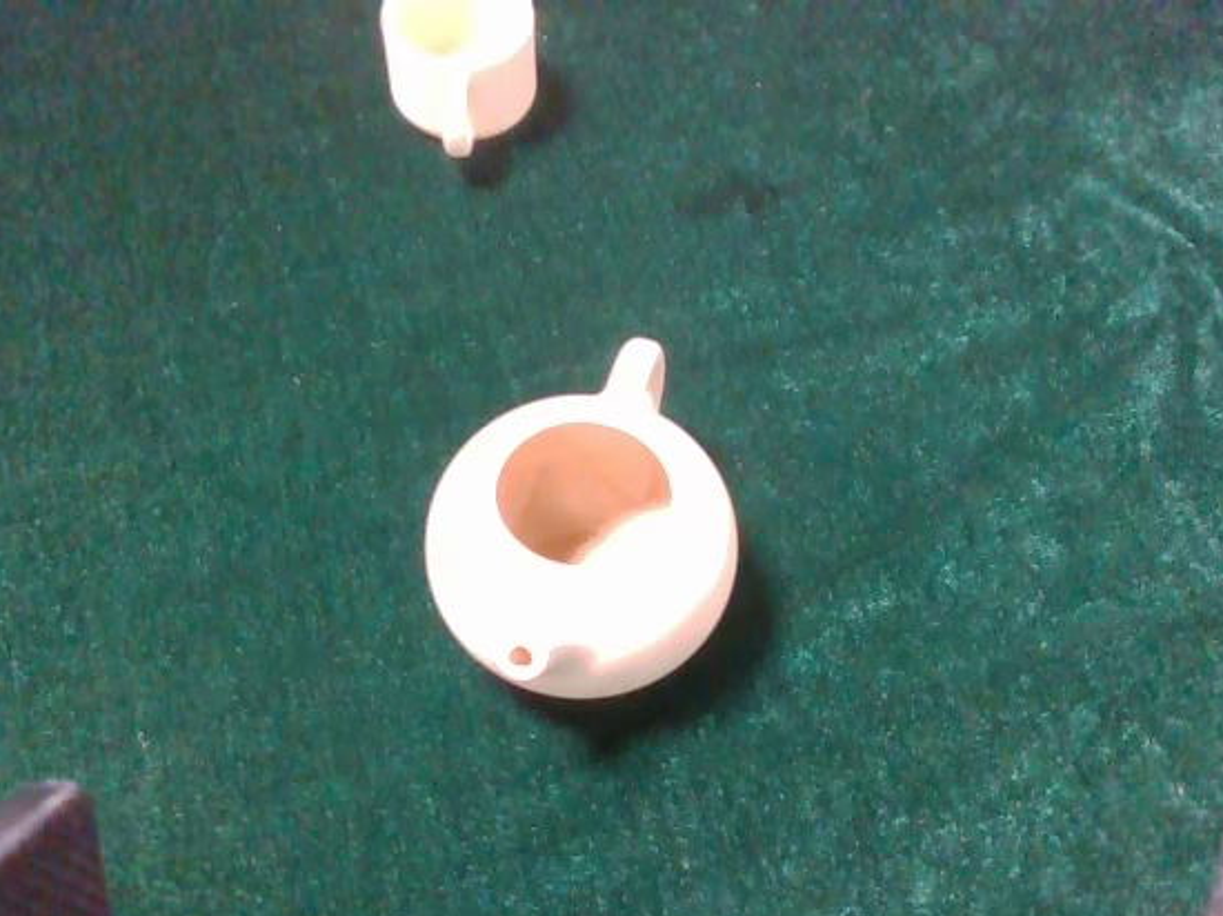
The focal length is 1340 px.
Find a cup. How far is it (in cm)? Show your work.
Position in the image: (459, 63)
Endpoints: (388, 78), (537, 78)
Span in pixels = 537 − 388 = 149 px
Physical span ≈ 5.3 cm
Distance from the camera = focal length × physical span ÷ span in pixels = 1340 × 5.3 ÷ 149 = 47.7 cm
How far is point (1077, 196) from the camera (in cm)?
49.2
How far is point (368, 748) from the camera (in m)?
0.383
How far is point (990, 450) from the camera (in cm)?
43.8
